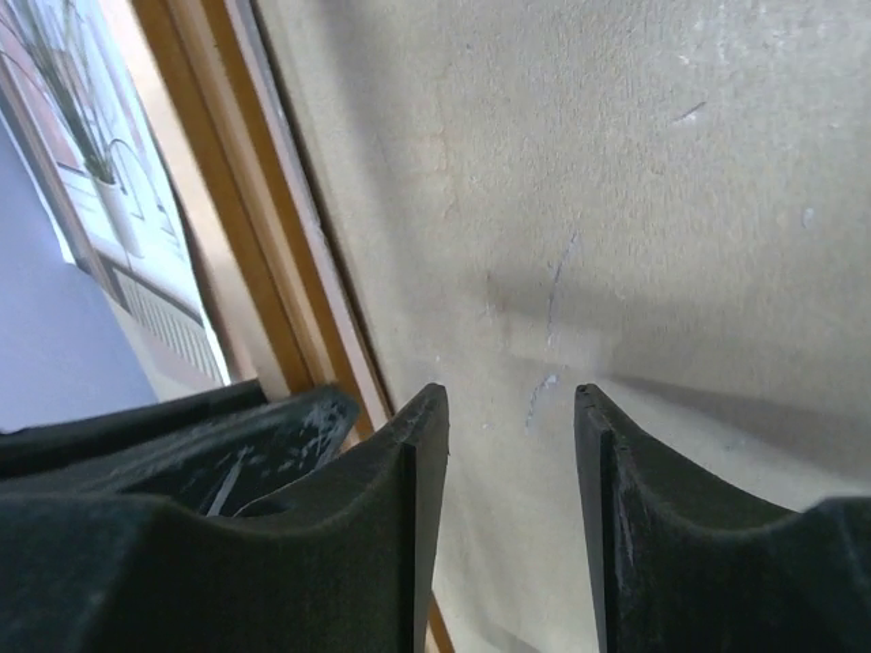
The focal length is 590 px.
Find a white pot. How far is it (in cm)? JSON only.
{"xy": [110, 196], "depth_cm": 33.1}
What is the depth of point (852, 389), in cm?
11.4
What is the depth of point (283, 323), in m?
0.165
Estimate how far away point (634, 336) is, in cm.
14.2
